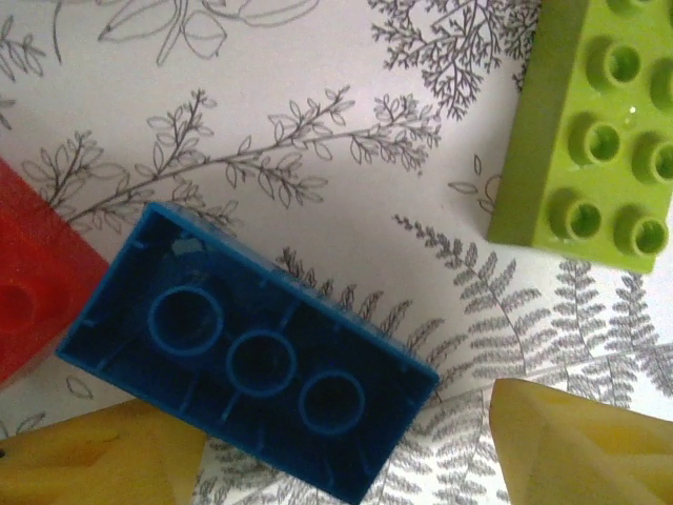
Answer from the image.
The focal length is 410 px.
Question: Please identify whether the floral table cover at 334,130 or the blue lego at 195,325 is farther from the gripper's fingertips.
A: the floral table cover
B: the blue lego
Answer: A

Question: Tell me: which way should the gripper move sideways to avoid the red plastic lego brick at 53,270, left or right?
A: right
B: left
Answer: A

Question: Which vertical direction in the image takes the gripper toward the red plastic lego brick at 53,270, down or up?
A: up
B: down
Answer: A

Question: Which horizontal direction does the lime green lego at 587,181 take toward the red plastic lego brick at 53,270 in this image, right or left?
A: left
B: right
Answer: A

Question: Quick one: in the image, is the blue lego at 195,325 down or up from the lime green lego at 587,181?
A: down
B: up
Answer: A

